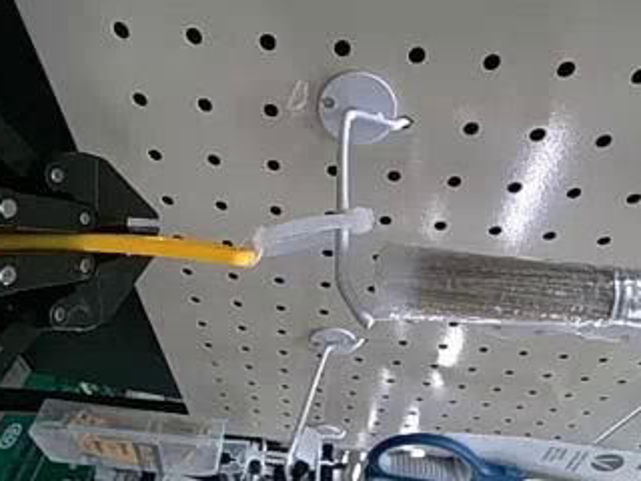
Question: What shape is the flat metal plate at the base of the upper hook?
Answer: round

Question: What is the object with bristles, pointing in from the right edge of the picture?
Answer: a brush

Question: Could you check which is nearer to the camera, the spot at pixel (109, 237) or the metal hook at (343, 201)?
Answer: spot at pixel (109, 237)

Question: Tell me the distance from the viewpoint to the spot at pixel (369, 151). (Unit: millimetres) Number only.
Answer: 199

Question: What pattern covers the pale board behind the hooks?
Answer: It has rows of evenly spaced, dark round holes.

